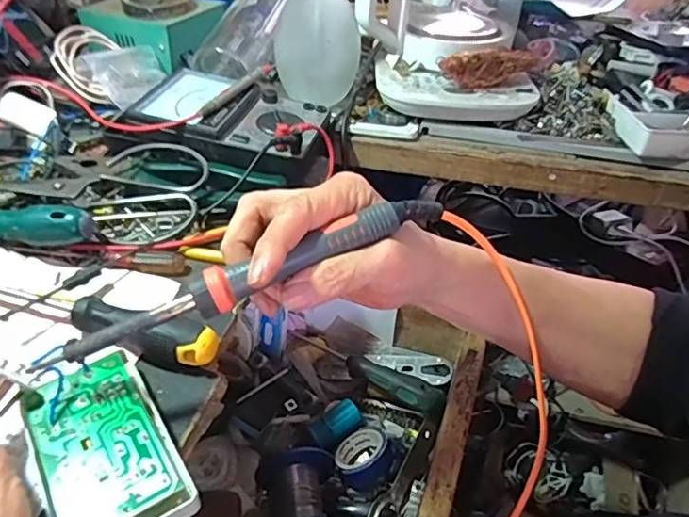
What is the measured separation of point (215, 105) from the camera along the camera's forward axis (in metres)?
0.505

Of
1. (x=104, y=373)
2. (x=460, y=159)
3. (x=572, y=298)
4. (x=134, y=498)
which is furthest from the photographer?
(x=460, y=159)

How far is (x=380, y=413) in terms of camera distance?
0.546 meters

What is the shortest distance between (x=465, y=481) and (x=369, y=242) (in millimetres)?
877

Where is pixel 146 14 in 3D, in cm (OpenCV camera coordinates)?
(-21.1, -26.0, 59.4)

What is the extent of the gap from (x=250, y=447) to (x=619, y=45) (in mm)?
583

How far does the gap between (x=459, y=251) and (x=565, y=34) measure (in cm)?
42.1

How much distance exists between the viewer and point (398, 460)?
483 millimetres

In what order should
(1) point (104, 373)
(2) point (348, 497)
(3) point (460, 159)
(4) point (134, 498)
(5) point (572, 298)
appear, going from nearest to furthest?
1. (4) point (134, 498)
2. (1) point (104, 373)
3. (5) point (572, 298)
4. (2) point (348, 497)
5. (3) point (460, 159)

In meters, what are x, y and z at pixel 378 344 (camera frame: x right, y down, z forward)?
(0.035, 0.088, 0.573)

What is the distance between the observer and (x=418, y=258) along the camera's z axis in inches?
13.03

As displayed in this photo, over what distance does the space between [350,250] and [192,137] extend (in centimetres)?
24.1

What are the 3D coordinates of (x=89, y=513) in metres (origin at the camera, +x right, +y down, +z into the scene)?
(-0.123, 0.123, 0.267)

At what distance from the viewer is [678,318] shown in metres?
0.379

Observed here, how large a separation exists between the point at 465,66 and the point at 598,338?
304 millimetres

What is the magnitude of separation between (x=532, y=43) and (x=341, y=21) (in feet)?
0.726

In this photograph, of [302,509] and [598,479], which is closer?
[302,509]

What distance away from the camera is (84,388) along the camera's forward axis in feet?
1.023

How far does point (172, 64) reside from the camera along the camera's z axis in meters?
0.610

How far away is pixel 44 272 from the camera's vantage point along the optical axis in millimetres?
412

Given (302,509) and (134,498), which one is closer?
(134,498)

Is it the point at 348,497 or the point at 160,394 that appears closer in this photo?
the point at 160,394

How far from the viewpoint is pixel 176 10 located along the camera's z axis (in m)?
0.602
